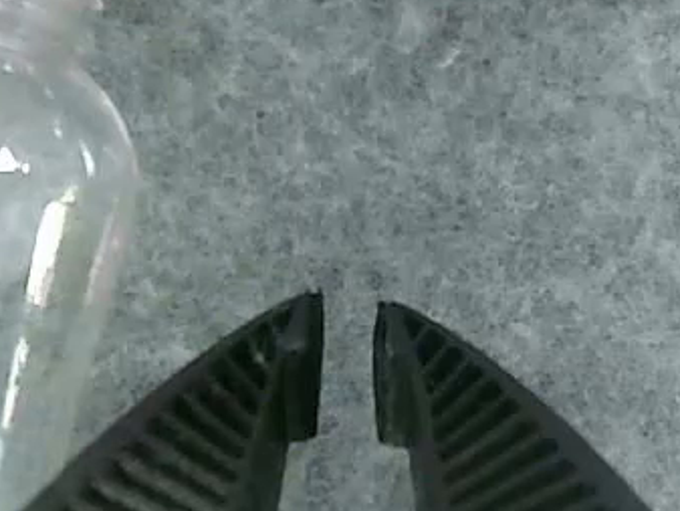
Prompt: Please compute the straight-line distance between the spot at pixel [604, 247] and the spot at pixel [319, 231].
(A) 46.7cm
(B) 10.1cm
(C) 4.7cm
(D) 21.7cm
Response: C

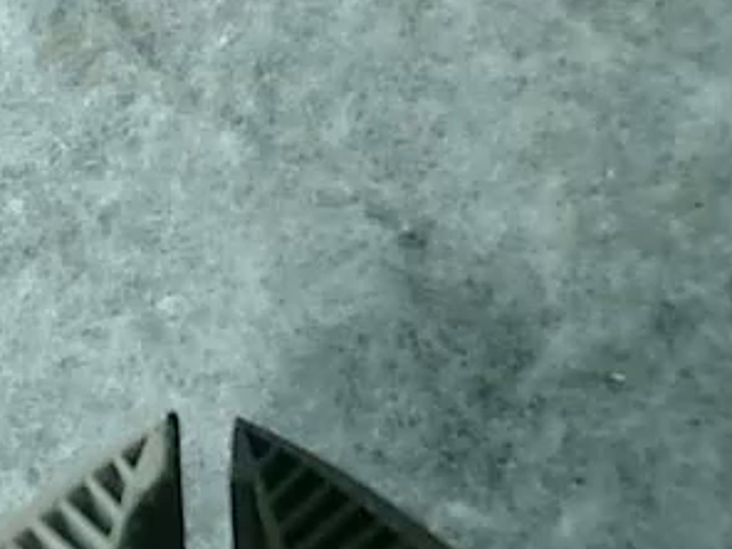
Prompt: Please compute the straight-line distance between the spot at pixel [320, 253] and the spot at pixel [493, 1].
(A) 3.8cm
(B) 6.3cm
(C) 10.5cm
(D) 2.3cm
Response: A

